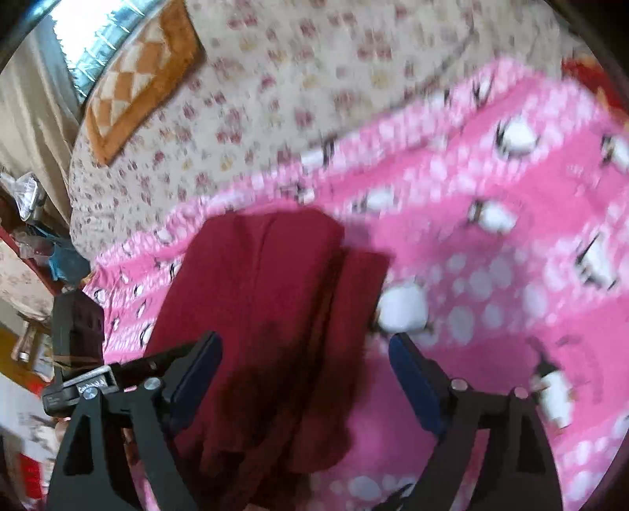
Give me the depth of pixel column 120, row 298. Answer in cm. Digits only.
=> 51.9
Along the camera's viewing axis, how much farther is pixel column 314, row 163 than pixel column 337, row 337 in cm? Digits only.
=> 14.2
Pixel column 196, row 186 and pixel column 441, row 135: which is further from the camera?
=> pixel column 196, row 186
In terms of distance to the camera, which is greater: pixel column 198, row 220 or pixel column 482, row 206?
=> pixel column 198, row 220
